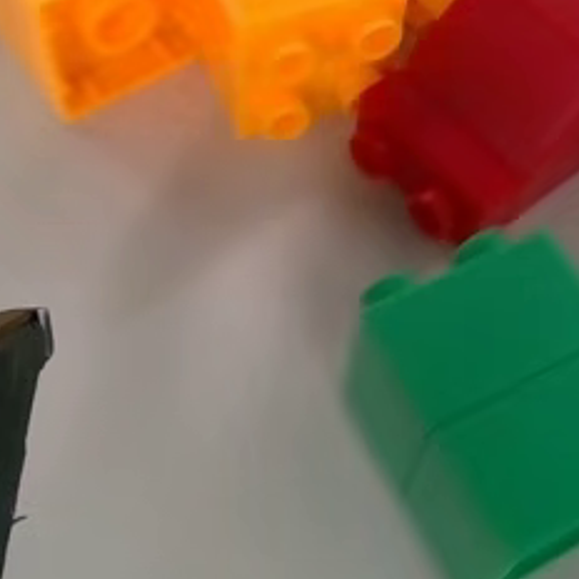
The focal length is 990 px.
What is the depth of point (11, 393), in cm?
9.1
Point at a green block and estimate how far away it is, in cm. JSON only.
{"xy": [445, 345], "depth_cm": 13.1}
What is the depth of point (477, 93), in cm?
16.1
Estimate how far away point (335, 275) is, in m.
0.165
